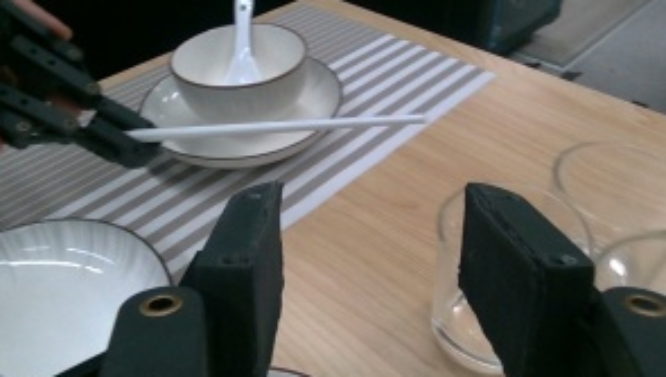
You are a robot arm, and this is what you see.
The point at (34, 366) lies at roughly 0.275 meters from the camera.
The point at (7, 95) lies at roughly 0.246 meters from the camera.
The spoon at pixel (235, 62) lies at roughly 0.443 meters from the camera.
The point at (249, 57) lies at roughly 0.444 meters from the camera.
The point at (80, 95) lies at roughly 0.275 meters from the camera.
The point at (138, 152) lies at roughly 0.280 meters from the camera.
